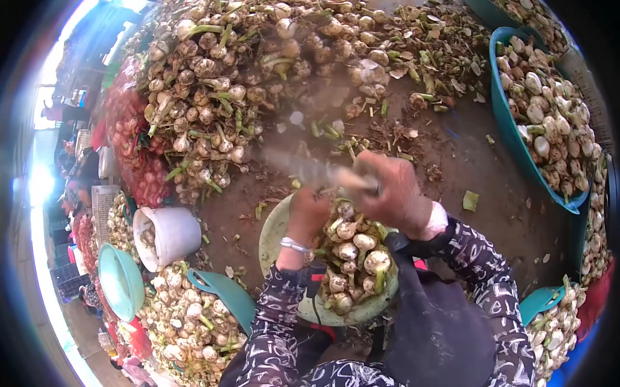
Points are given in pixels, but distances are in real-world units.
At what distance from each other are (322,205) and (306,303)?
33.6 centimetres

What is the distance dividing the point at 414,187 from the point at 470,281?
7.64 inches

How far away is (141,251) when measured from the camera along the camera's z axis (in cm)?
58.7

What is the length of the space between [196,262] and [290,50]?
2.888ft

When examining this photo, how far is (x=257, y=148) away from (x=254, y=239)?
0.30 m

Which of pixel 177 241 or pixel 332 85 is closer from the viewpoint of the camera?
pixel 332 85

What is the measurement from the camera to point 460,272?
0.751 ft

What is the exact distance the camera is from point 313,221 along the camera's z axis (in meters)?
0.33

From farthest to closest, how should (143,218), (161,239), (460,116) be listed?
(143,218), (161,239), (460,116)

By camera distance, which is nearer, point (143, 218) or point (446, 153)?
point (446, 153)

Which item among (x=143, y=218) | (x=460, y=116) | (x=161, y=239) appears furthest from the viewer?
(x=143, y=218)

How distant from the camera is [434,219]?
21.9cm

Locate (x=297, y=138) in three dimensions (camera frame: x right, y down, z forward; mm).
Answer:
(-37, -161, 576)

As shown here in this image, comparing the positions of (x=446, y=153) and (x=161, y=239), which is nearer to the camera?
(x=446, y=153)

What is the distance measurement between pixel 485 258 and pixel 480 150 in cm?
36.5

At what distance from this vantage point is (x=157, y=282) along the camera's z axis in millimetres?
510

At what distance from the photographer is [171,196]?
769mm

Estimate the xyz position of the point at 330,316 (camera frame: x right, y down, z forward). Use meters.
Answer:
(0.052, 0.324, 0.456)

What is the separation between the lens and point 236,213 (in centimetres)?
66.6

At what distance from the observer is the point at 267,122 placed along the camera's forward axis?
60.2 centimetres

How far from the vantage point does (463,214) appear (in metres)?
0.42

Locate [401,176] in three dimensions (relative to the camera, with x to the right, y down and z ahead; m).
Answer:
(0.101, -0.020, 0.205)

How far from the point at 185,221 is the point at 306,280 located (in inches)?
23.06
